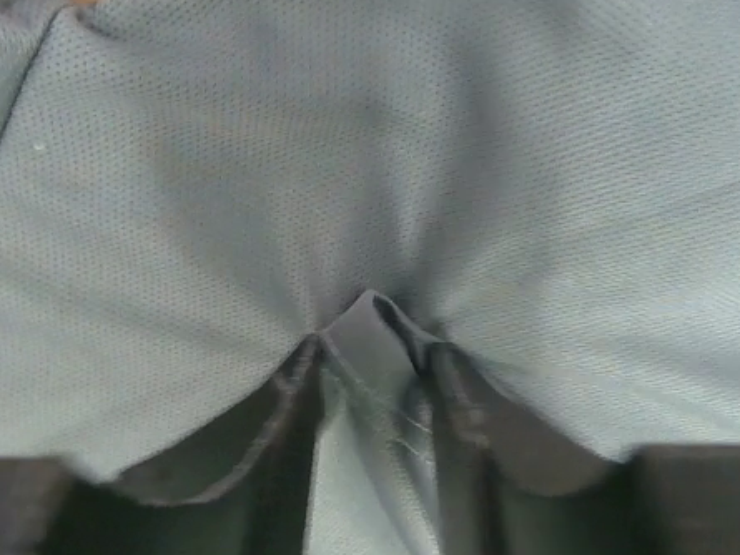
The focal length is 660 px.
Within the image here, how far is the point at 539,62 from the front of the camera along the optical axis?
4.94 inches

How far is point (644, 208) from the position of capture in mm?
135

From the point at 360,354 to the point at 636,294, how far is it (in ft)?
0.20

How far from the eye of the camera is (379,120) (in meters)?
0.13

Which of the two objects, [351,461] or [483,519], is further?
[351,461]

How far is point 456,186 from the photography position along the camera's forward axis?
0.14 meters

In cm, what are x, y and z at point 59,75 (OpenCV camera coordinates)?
(-6.2, -4.0, 13.2)

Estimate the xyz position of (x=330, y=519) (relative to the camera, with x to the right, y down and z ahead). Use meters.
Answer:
(-0.010, 0.061, 0.164)

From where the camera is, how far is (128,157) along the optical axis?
13.6 centimetres

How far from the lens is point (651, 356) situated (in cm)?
14.8

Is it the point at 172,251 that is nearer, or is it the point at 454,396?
the point at 454,396

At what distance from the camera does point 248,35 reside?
0.13 m

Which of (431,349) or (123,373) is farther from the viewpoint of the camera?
(123,373)

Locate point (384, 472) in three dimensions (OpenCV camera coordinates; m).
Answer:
(0.004, 0.047, 0.157)

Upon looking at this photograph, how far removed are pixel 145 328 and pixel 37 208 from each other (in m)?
0.04

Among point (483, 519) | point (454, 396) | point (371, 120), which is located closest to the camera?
point (483, 519)

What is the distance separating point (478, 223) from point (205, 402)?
7.8 centimetres

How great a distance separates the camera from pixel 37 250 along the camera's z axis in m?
0.15

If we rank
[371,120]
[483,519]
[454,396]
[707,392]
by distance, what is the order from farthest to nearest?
[707,392]
[371,120]
[454,396]
[483,519]

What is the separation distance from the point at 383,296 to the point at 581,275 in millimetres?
43

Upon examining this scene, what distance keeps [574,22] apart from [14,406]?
0.15 meters

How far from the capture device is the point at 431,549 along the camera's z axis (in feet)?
0.54

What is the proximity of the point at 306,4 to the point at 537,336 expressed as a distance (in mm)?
86
